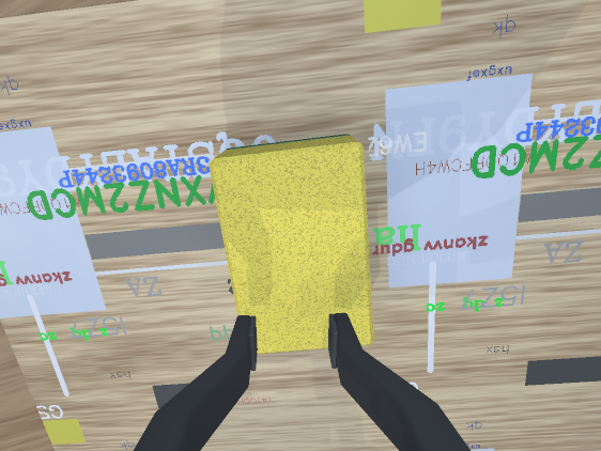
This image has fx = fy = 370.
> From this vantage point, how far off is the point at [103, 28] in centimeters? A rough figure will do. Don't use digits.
eighteen centimetres
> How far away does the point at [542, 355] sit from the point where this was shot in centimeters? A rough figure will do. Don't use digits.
twenty-four centimetres
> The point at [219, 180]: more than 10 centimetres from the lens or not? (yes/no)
yes
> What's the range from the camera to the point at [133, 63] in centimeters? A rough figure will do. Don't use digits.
eighteen centimetres
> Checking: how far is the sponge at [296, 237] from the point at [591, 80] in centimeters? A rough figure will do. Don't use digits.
sixteen centimetres
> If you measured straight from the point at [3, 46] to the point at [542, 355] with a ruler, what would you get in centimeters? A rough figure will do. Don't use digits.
thirty-five centimetres
